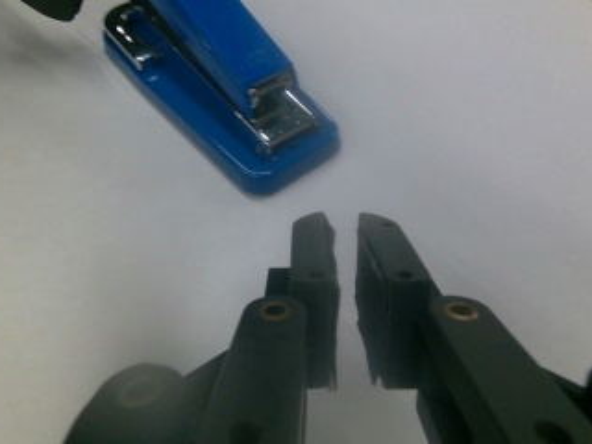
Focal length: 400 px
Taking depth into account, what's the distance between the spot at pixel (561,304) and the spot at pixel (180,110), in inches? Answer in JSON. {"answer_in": 6.5}
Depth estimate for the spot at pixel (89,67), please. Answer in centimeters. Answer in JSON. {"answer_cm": 20.1}
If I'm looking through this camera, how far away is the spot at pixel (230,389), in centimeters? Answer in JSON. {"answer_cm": 5.3}
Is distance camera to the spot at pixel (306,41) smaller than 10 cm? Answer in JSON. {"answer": false}
